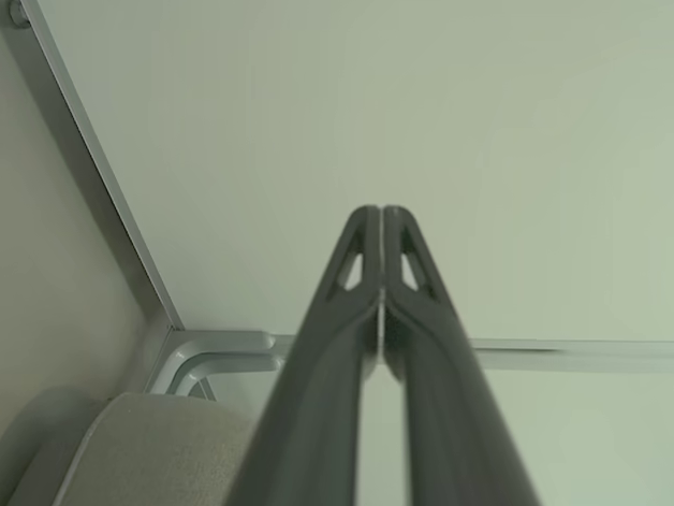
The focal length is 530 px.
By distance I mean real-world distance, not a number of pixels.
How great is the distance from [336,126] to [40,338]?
1.570 feet

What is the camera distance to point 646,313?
29.59 inches

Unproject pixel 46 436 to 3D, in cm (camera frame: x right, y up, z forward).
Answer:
(-38.4, -24.3, 73.3)

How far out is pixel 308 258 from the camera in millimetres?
772

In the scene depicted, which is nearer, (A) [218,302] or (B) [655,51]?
(B) [655,51]

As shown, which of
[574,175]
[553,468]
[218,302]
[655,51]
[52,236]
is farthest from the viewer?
[553,468]

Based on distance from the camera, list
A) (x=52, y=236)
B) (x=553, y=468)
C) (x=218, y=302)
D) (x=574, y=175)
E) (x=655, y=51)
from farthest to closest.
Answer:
(x=553, y=468), (x=218, y=302), (x=52, y=236), (x=574, y=175), (x=655, y=51)

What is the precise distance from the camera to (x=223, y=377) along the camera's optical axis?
0.994 metres

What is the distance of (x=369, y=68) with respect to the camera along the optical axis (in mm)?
558

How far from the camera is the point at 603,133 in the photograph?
22.19 inches

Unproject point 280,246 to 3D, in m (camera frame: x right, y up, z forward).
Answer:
(-0.080, 0.011, 0.766)

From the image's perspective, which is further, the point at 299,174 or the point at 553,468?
the point at 553,468

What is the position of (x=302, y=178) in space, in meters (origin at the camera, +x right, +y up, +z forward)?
(-0.044, 0.098, 0.677)

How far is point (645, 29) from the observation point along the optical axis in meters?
0.477

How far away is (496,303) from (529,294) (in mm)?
51

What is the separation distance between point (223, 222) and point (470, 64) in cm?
40.3

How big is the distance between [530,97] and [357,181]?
234 millimetres

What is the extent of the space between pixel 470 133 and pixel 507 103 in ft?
0.179

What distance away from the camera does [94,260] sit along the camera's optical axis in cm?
82.2

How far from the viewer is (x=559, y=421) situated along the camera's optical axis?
3.077 feet

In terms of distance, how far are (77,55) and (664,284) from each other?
815 millimetres

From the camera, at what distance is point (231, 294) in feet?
2.800

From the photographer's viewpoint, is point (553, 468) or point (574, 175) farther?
point (553, 468)
